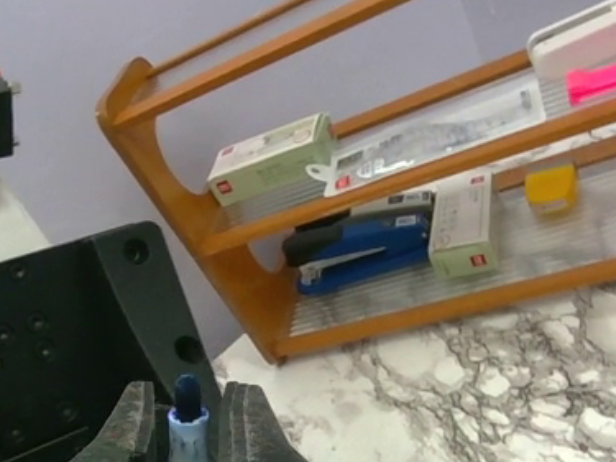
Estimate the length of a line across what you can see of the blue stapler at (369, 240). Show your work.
Physical size ≈ 14.5 cm
Opposite edges: (292, 266), (429, 221)
Apparent size = √((429 - 292)² + (266 - 221)²) = 144 px
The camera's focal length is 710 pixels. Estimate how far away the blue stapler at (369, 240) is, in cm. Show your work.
Depth = focal length × physical size / apparent size = 710 × 14.5 / 144 = 71.5 cm
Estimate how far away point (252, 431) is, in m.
0.111
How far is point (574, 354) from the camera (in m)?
0.541
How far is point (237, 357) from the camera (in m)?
0.760
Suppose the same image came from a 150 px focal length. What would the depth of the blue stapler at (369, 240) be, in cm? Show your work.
Depth = focal length × physical size / apparent size = 150 × 14.5 / 144 = 15.1 cm
